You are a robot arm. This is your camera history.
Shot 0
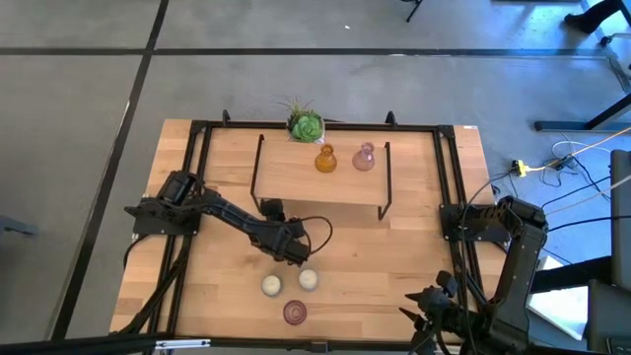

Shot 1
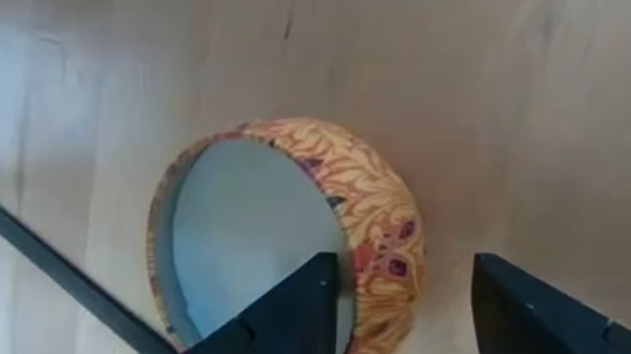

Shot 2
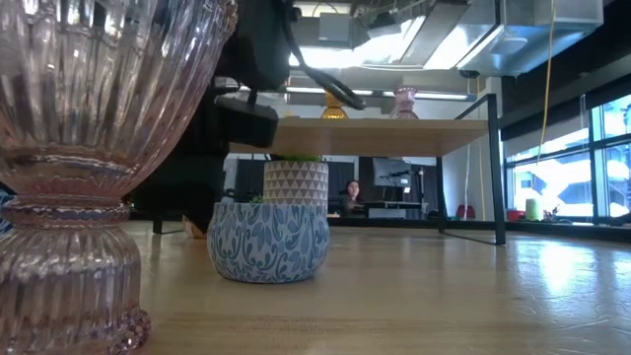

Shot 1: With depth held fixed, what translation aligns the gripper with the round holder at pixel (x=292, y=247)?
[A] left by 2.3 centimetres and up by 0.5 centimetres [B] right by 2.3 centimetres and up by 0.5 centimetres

A

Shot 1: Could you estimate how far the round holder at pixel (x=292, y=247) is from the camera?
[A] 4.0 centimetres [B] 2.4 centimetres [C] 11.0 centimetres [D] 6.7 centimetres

C

